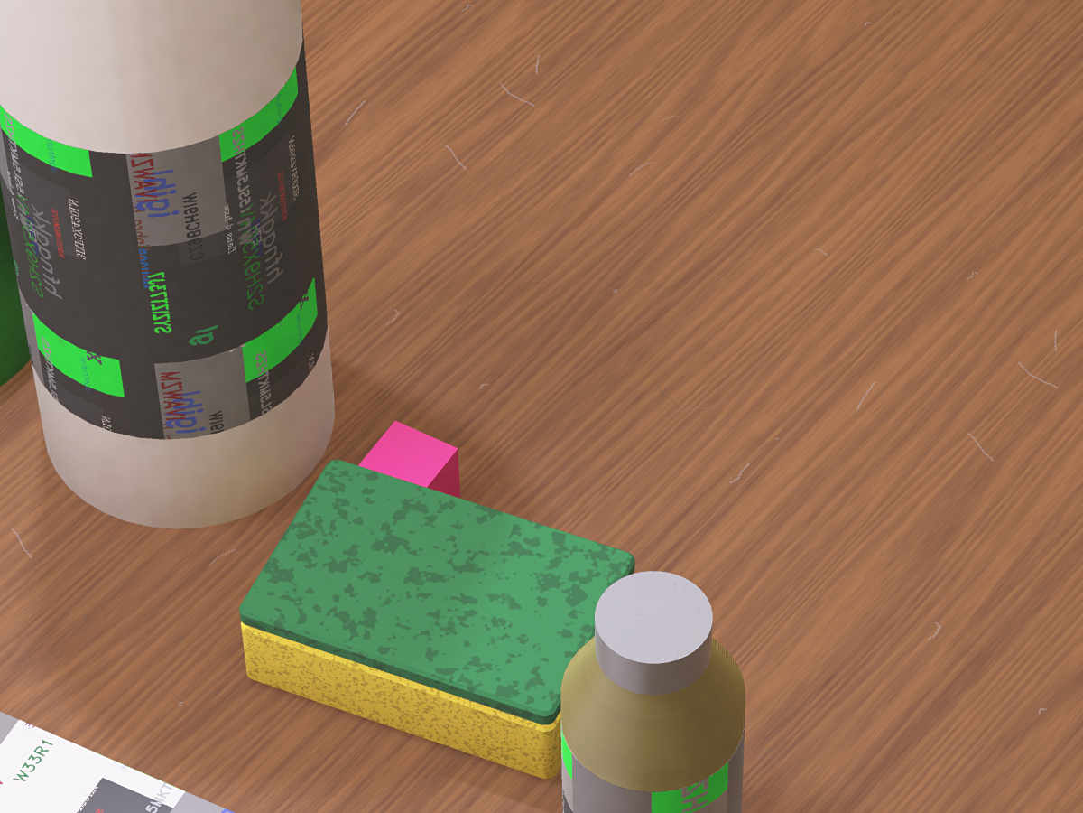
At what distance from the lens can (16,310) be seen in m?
1.170

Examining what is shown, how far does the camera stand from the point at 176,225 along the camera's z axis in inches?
41.33

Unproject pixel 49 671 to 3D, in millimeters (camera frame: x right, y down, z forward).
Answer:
(-141, 76, 1109)

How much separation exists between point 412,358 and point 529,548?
0.371ft

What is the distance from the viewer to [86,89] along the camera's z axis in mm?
1012

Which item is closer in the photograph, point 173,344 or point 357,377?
point 173,344

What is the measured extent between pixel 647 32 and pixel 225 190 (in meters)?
0.272

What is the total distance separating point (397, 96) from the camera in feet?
4.147

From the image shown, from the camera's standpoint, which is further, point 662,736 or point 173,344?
point 173,344

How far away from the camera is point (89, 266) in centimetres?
106.4

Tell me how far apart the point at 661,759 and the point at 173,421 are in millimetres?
197

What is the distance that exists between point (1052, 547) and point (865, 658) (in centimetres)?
6.9

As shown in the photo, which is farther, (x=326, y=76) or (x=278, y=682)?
(x=326, y=76)

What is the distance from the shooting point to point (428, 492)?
1.110 metres

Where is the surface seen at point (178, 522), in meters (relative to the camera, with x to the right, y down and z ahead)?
(-0.107, 0.034, 1.142)

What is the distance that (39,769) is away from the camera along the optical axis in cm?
108.6

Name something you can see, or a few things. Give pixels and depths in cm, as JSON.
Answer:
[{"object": "bottle", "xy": [652, 706], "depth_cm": 98.8}]

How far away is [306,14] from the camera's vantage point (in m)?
1.291
